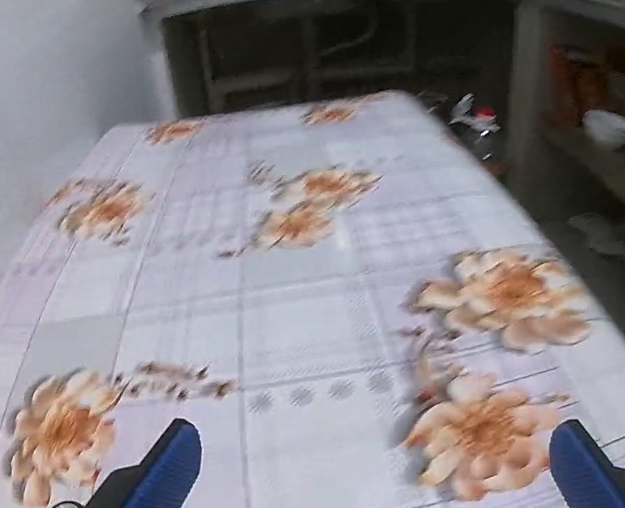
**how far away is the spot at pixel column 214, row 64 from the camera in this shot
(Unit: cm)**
152.3

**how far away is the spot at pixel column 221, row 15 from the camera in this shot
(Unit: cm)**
138.7

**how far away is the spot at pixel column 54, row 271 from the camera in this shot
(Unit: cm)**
39.7

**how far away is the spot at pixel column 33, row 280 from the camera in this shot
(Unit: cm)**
38.5

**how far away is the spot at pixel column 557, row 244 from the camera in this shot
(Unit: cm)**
108.7

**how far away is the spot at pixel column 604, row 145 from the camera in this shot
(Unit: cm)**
78.3

